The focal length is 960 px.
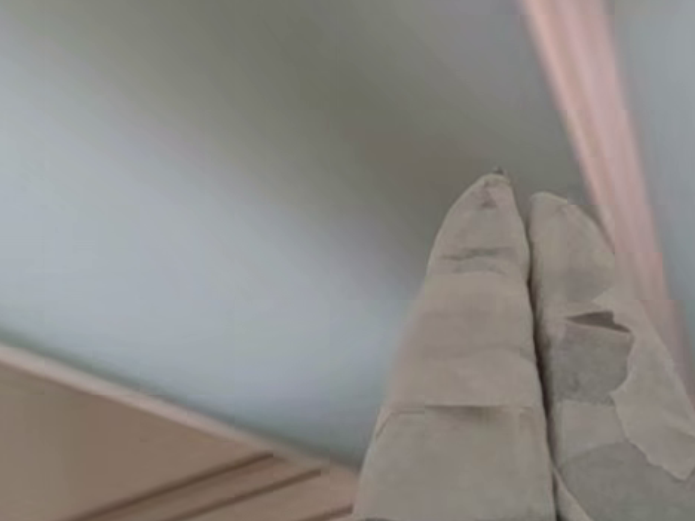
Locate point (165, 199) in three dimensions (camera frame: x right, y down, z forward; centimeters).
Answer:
(-6.4, -2.2, 34.9)

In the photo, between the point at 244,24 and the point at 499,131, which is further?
the point at 499,131

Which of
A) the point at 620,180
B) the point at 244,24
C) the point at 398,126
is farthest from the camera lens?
the point at 620,180

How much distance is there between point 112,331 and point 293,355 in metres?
0.109

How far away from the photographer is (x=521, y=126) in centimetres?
32.7

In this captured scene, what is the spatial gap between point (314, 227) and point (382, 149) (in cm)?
6.2

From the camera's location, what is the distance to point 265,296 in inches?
17.29

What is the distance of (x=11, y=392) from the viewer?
106.2 cm

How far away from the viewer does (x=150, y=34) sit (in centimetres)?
26.3

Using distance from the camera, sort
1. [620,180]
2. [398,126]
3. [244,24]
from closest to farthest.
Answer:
[244,24] < [398,126] < [620,180]

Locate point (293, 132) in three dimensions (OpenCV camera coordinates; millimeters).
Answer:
(-17, -42, 316)

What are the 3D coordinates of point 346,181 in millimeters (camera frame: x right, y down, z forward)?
(0, -29, 352)

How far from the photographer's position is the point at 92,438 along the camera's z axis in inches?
39.69

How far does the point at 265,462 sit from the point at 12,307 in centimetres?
55.3

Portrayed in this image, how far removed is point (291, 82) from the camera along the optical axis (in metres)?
0.290

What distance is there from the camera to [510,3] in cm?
26.5

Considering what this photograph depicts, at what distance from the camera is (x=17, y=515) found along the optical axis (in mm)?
1008

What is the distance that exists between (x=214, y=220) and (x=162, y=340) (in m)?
0.121

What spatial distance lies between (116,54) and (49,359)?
8.68 inches

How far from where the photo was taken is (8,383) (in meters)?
1.069

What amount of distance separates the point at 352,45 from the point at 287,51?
19 mm

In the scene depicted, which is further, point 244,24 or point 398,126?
point 398,126

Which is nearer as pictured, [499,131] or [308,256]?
[499,131]
